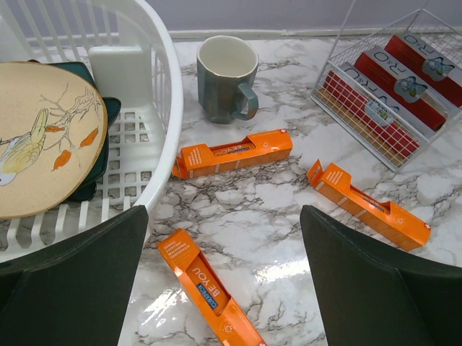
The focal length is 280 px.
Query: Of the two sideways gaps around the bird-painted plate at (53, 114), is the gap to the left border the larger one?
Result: No.
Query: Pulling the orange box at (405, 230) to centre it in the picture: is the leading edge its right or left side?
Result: Left.
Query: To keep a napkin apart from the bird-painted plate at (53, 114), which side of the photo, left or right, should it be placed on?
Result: Right.
